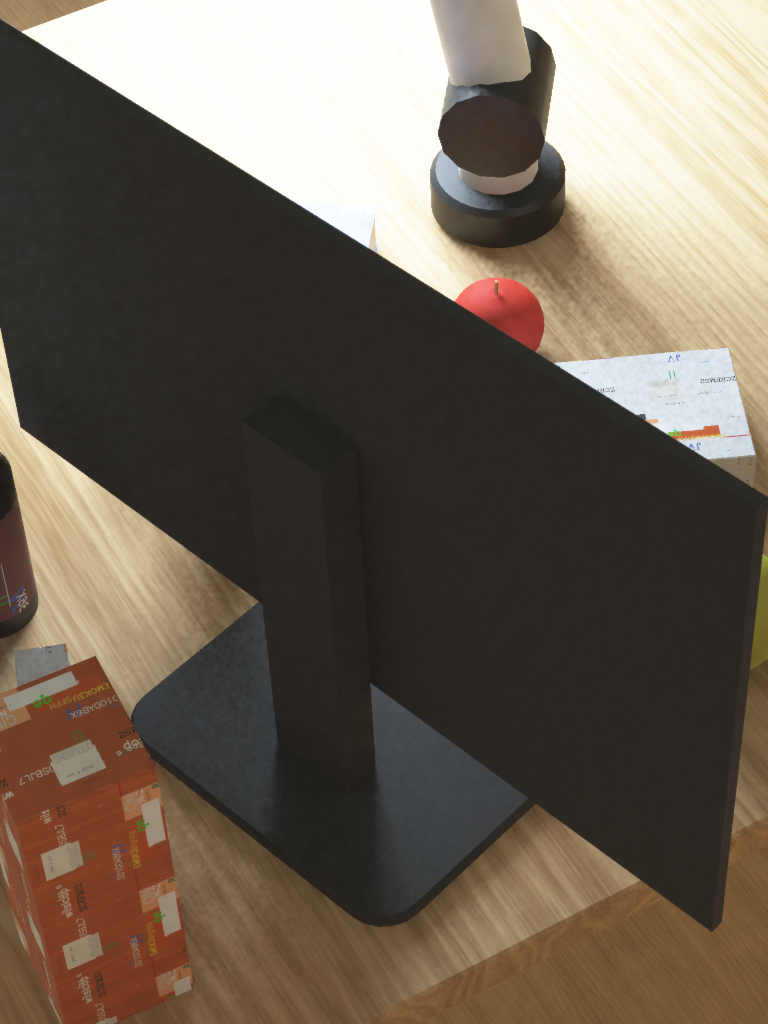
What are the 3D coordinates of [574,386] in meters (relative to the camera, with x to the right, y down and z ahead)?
(0.083, -0.055, 1.153)

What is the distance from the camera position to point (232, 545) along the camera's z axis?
1488mm

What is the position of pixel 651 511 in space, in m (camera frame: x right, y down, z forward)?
(0.118, 0.000, 1.163)

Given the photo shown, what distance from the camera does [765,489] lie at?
1.661 m

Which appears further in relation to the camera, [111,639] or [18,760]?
[111,639]

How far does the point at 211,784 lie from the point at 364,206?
0.470 meters

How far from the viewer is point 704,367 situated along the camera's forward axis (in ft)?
5.521

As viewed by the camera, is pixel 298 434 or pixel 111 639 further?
pixel 111 639

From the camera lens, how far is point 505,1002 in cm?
223.5

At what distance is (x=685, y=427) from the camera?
164.9 centimetres

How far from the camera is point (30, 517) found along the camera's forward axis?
1.668 meters

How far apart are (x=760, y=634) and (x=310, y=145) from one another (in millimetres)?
567

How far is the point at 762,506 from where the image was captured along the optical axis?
110.8cm

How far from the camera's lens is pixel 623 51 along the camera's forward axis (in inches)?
76.72

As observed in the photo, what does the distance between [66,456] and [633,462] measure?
0.522m

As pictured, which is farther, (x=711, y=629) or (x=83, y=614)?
(x=83, y=614)

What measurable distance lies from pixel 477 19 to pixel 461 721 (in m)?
0.509
